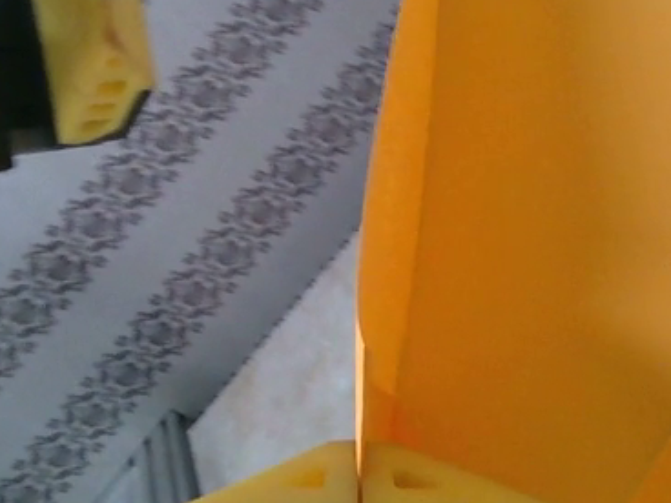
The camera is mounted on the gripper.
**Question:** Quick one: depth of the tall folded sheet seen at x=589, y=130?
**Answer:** 10.5 centimeters

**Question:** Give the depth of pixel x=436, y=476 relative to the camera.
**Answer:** 8.1 centimeters

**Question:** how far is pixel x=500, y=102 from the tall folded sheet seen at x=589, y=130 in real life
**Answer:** 1.4 centimeters

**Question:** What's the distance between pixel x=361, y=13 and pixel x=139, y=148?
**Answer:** 28.0 centimeters

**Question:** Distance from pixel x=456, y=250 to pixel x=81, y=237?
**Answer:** 70.4 centimeters

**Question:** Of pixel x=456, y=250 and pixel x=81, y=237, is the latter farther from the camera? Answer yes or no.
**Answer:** yes

